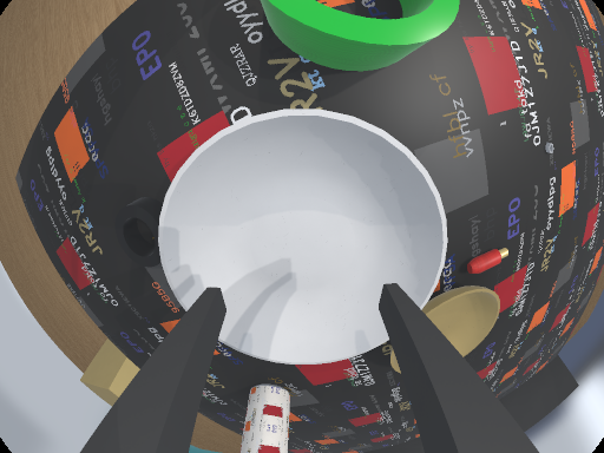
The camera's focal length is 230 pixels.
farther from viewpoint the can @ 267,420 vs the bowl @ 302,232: can
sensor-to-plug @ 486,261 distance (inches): 5.9
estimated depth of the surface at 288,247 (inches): 6.1
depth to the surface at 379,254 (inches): 6.0
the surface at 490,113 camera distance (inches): 4.5
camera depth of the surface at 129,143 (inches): 5.0
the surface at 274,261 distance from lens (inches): 6.3
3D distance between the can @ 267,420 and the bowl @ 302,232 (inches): 8.6
